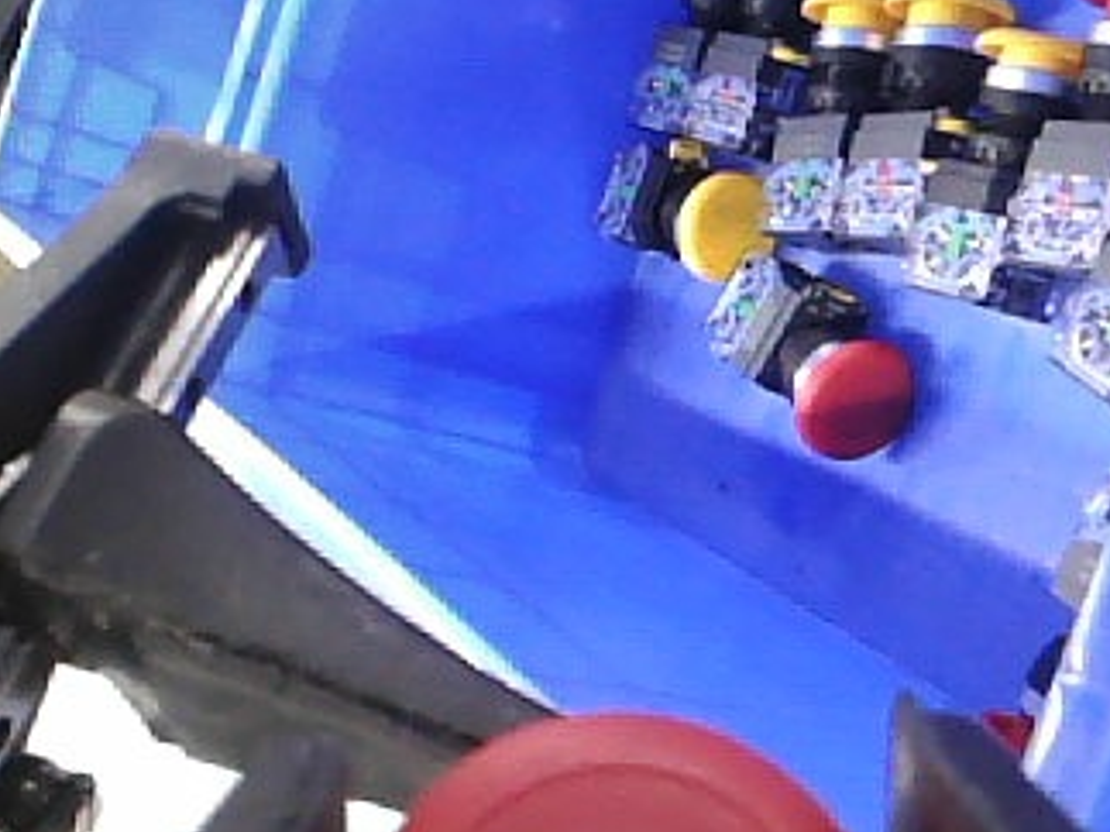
the yellow button at (x=723, y=211) real width (metres):
0.026
